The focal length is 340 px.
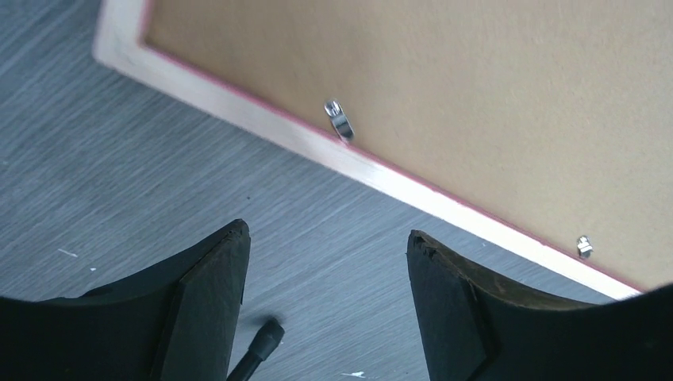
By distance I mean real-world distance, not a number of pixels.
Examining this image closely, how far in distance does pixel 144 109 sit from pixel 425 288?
0.160 meters

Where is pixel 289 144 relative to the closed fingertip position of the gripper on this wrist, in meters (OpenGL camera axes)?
(-0.023, 0.045, -0.043)

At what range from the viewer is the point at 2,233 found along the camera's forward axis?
0.659 feet

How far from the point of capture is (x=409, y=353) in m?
0.302

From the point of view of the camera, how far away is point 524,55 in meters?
0.181

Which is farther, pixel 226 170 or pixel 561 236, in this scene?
pixel 561 236

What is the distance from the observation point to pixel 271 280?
9.51 inches

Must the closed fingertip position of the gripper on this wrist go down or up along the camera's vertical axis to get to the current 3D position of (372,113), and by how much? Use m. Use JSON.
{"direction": "up", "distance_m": 0.061}

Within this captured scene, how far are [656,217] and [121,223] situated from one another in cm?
37.0

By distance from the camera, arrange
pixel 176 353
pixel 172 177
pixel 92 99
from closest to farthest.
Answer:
pixel 176 353 → pixel 92 99 → pixel 172 177

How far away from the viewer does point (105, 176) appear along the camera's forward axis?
190mm

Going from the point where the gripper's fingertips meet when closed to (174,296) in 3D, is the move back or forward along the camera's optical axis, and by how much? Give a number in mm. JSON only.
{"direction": "back", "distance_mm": 70}

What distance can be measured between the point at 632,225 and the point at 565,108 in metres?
0.126

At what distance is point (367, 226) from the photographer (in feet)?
0.745

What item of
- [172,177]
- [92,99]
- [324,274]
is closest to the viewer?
[92,99]

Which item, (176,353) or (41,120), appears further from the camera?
(41,120)

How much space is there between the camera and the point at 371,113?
0.188 m

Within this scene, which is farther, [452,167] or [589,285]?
[589,285]

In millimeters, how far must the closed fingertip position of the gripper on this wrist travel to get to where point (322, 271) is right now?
101

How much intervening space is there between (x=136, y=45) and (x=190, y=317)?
0.446 ft

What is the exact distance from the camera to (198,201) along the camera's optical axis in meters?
0.204

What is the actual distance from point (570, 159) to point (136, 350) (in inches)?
9.72

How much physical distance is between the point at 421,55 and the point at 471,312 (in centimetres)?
13.8

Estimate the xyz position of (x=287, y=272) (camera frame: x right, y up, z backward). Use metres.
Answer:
(-0.034, -0.057, -0.240)

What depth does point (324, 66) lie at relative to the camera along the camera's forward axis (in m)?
0.173

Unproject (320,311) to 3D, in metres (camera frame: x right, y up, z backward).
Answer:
(-0.013, -0.093, -0.263)

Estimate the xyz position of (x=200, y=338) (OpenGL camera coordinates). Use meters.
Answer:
(-0.038, -0.041, -0.094)
